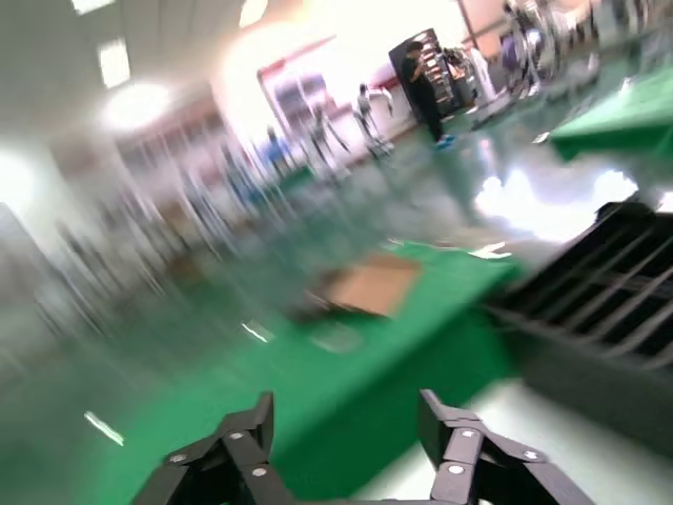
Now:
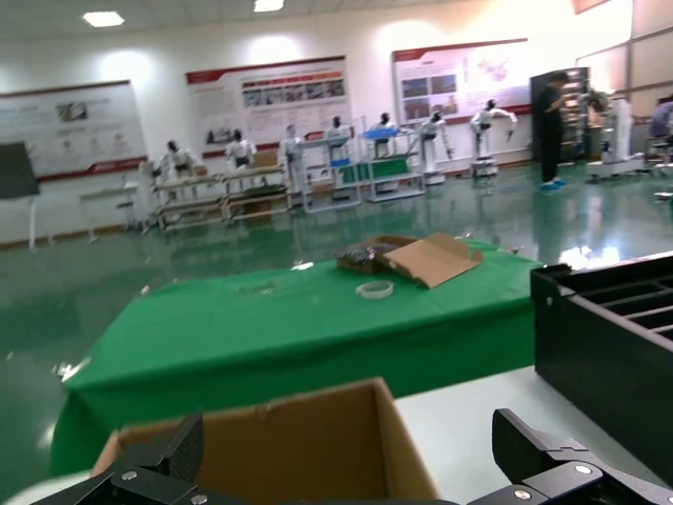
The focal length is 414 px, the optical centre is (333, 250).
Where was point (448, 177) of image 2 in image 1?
[352, 168]
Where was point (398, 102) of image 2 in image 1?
[278, 114]
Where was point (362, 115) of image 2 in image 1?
[248, 137]
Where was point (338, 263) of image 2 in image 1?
[293, 321]
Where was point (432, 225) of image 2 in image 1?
[355, 218]
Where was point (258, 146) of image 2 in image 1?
[159, 205]
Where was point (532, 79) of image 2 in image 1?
[390, 53]
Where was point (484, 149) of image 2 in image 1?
[373, 131]
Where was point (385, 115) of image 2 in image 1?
[270, 130]
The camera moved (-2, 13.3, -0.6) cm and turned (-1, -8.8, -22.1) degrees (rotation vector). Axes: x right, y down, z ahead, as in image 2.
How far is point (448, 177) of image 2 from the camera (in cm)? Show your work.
Same point in image 1: (352, 168)
Lens distortion: small
With the camera's turn undone = (352, 168) rotated by (1, 8.8, 22.1) degrees = (447, 184)
Parallax in y = 184 - 177 = 7 px, too small to triangulate
Estimated depth: about 793.5 cm
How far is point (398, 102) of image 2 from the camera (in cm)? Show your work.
Same point in image 1: (278, 114)
Lens distortion: small
With the camera's turn undone = (278, 114) rotated by (1, 8.8, 22.1) degrees = (397, 107)
Parallax in y = 107 - 102 = 5 px, too small to triangulate
Estimated depth: about 784.0 cm
